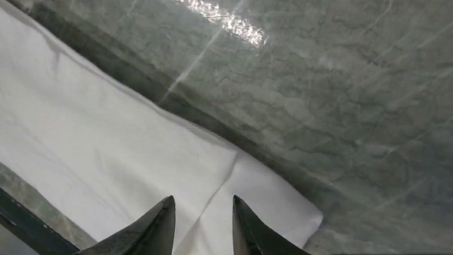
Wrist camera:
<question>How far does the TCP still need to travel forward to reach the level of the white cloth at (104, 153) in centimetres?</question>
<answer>7.0 cm.</answer>
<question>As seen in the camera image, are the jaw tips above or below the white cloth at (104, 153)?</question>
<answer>Below.</answer>
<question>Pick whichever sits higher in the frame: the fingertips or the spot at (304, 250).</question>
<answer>The fingertips.</answer>
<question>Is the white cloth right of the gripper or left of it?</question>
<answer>Left.</answer>
